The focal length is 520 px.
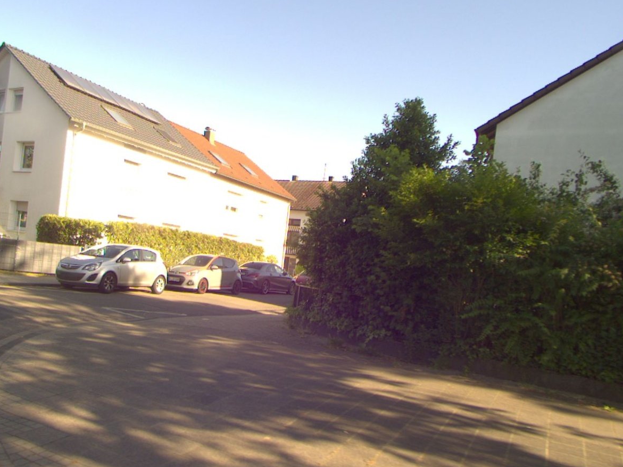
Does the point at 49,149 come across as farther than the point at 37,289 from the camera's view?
Yes

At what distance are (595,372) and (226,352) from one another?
5.14 metres

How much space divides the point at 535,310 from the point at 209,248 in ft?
61.3

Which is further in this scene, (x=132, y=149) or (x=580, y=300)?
(x=132, y=149)

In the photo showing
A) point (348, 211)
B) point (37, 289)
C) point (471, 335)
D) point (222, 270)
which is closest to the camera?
point (471, 335)

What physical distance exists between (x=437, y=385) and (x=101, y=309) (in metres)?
7.85

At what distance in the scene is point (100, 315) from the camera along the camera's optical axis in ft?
34.8

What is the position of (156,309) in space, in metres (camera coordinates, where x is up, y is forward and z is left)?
(-1.89, 13.07, 3.98)

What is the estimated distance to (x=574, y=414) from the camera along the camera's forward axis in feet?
21.4

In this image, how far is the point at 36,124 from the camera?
23.8 m

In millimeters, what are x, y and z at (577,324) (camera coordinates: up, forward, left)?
(-1205, 7611, -3596)

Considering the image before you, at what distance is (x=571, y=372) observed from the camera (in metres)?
7.74

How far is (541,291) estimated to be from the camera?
7868 millimetres

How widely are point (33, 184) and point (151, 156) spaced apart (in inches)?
250

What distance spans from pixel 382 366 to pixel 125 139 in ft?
68.1

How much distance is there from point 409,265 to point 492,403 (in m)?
2.56

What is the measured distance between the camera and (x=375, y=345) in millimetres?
9127

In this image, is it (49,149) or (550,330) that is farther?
(49,149)

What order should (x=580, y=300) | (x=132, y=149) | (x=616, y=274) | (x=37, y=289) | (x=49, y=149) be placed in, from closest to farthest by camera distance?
(x=616, y=274) < (x=580, y=300) < (x=37, y=289) < (x=49, y=149) < (x=132, y=149)

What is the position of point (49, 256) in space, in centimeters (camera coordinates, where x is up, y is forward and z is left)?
(-73, 1721, 904)

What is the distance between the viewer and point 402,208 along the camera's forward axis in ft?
28.4

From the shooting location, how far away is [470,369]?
26.2ft

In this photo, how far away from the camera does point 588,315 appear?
25.5ft
